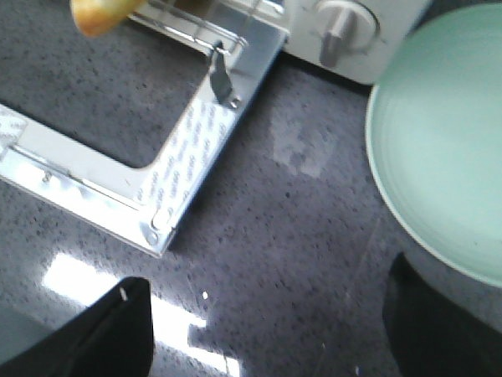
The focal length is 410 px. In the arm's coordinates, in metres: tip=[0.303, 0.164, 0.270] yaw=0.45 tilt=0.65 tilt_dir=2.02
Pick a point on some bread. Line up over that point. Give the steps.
Bread: pixel (95, 17)
Spot straight below the gripper: (267, 309)
Error right in the image ≈ -0.084 m
Error up in the image ≈ 0.144 m
Image right, in the arm's axes = (cos(yaw), sin(yaw)) = (cos(0.45), sin(0.45)) = (0.900, 0.435)
Image up, in the arm's axes = (-sin(yaw), cos(yaw)) = (-0.435, 0.900)
Move = error right * image right + error up * image up = -0.084 * (0.900, 0.435) + 0.144 * (-0.435, 0.900) = (-0.138, 0.093) m
Goal = tip + move = (0.303, 0.164) + (-0.138, 0.093) = (0.165, 0.257) m
Distance to move = sqrt((-0.138)^2 + 0.093^2) = 0.166 m
Lined up to begin with (within 0.02 m)? 0.166 >= 0.02, so no
